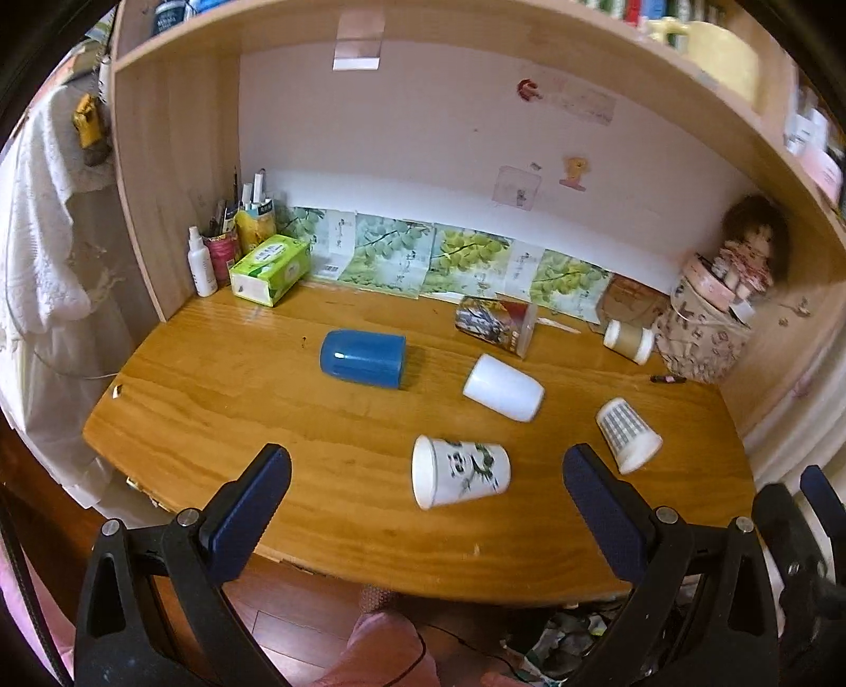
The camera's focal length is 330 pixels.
An instruction says 'move ___ from the blue plastic cup at (350, 354) to reach the plain white cup at (495, 384)' in the camera's view. Which word would make it wrong, right or left?
A: left
B: right

A

Someone named the side of the blue plastic cup at (350, 354) that the plain white cup at (495, 384) is on and got it wrong. Which side did they name, right or left?
A: right
B: left

B

